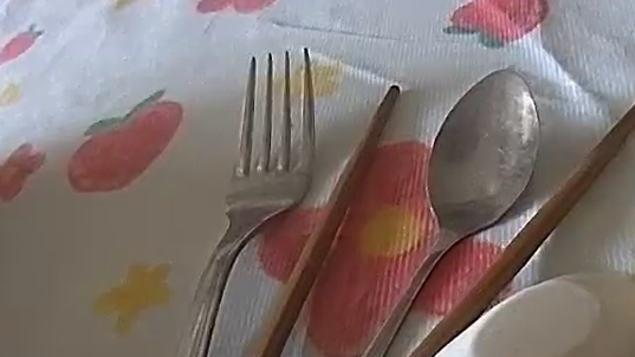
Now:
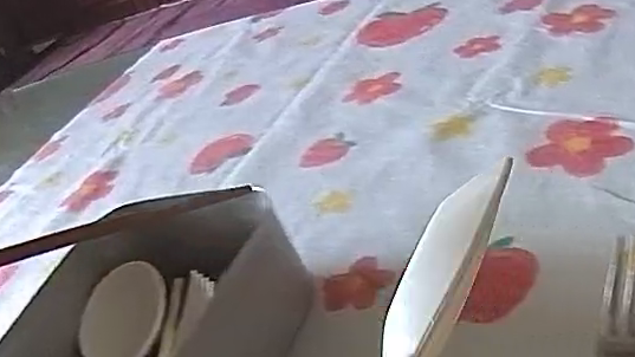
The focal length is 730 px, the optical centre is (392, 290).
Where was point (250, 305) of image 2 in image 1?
out of view
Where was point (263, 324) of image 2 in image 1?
out of view
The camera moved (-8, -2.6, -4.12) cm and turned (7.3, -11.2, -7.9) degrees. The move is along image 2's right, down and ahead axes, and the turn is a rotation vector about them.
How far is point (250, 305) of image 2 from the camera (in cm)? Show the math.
In image 1: out of view, so can't triangulate
Depth by eye ≈ 29.2 cm
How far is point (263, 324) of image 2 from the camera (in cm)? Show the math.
In image 1: out of view, so can't triangulate
Depth by eye ≈ 30.0 cm
